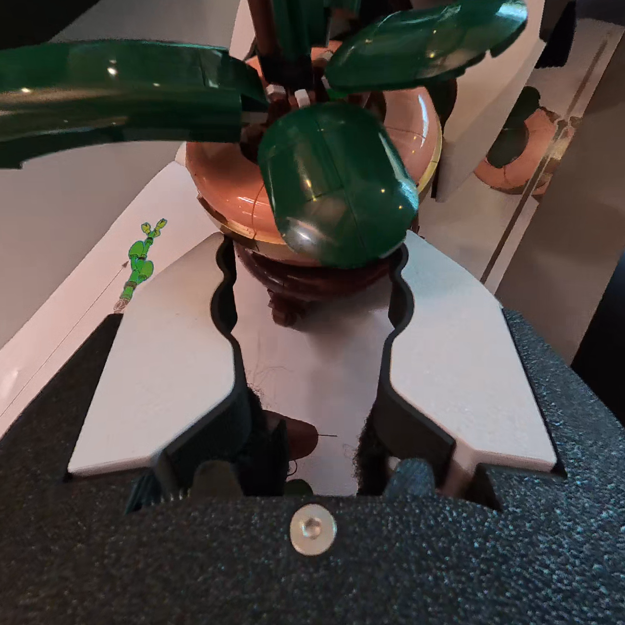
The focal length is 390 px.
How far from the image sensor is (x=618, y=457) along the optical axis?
6.5 cm

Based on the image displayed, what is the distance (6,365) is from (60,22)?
0.244 metres

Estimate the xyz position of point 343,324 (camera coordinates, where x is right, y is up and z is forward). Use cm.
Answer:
(1.3, -0.4, 16.6)

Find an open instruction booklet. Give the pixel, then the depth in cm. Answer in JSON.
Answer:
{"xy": [17, 364], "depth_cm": 18.0}

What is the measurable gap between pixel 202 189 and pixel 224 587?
9.3cm

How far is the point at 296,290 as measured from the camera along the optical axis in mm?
136

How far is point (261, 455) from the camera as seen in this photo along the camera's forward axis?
0.153m

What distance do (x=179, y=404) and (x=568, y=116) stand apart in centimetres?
22.2

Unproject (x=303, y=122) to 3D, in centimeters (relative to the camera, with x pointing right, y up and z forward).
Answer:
(-0.2, 4.5, 8.6)

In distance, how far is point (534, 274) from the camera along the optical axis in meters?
0.163

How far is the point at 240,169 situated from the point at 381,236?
52 mm

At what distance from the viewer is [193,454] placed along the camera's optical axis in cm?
7.0

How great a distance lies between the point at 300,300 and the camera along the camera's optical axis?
15.8 cm

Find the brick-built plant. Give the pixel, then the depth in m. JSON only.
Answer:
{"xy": [316, 179], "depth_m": 0.080}

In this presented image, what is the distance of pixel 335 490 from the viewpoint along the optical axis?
0.149 m

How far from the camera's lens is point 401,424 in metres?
0.074
